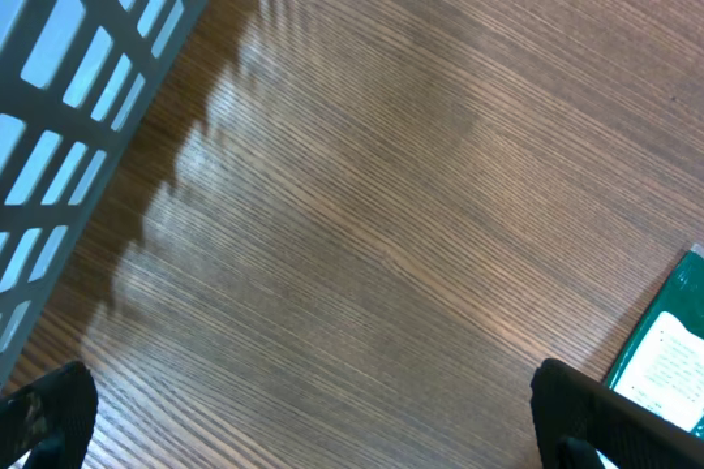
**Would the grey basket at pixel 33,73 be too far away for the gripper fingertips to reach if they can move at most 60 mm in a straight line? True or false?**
True.

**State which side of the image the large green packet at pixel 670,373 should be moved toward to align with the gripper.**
left

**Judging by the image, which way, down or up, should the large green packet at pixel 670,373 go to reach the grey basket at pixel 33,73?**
up

